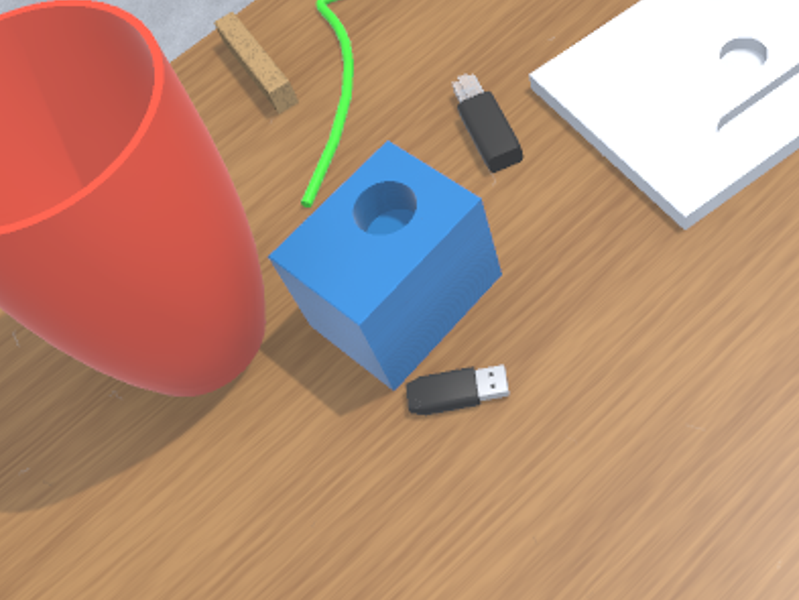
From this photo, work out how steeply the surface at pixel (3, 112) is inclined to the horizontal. 89°
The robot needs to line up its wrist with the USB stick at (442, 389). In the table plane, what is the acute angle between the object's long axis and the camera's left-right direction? 5°
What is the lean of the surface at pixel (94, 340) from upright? 5°
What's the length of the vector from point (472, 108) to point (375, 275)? 0.13 m
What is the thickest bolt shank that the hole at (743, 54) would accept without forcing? 0.02 m
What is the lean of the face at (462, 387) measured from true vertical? 88°
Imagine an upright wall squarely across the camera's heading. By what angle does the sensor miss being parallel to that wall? 57°
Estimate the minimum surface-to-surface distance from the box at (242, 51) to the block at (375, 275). 0.10 m
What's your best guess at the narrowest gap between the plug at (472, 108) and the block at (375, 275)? 0.04 m
